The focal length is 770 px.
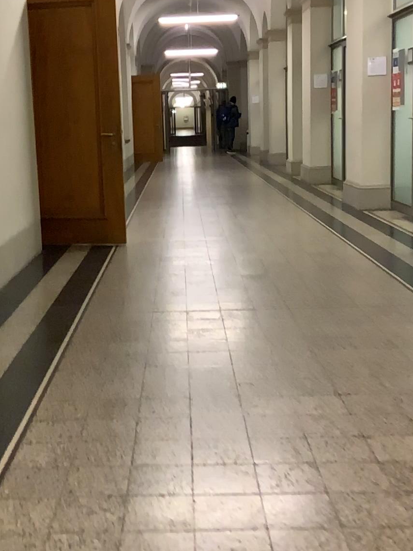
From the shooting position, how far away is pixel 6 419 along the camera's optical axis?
294cm

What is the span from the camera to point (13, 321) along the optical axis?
4.31 metres

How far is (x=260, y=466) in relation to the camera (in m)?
2.54

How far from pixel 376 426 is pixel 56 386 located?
4.34 feet

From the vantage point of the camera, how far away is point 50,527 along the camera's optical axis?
2177 millimetres

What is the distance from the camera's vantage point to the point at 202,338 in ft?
12.9

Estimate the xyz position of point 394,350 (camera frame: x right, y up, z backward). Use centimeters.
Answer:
(88, -35, -371)

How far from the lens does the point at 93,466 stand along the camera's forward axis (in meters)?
2.56

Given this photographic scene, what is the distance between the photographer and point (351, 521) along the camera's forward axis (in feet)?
7.22

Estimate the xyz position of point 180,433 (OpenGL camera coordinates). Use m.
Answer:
(-0.09, -0.56, -2.81)

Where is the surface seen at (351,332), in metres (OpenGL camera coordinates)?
(0.74, -0.28, -4.02)

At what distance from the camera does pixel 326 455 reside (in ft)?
8.57

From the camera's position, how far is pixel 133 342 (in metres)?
3.87
